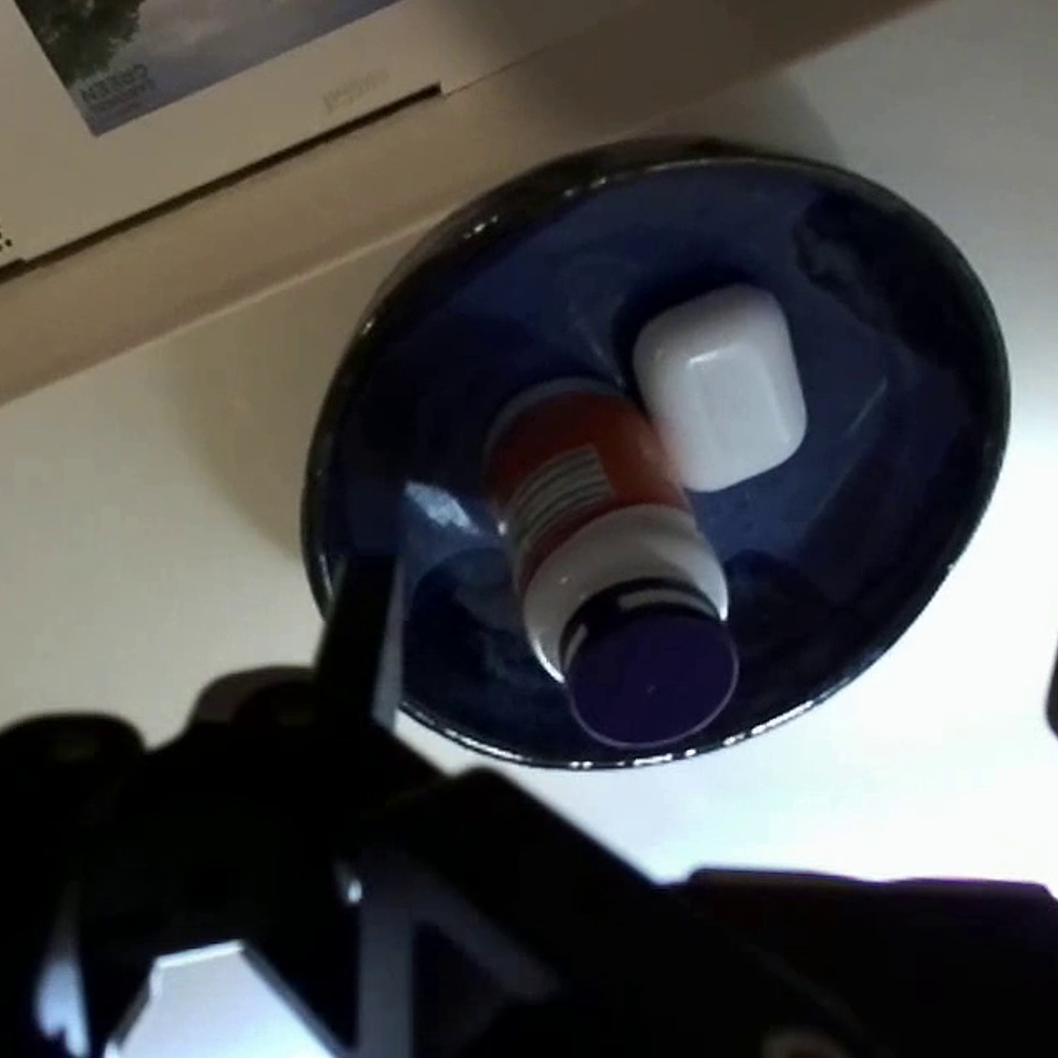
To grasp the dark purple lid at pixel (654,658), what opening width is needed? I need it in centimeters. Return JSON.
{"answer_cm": 3.9}

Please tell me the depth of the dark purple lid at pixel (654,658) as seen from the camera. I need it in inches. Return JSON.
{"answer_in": 10.9}

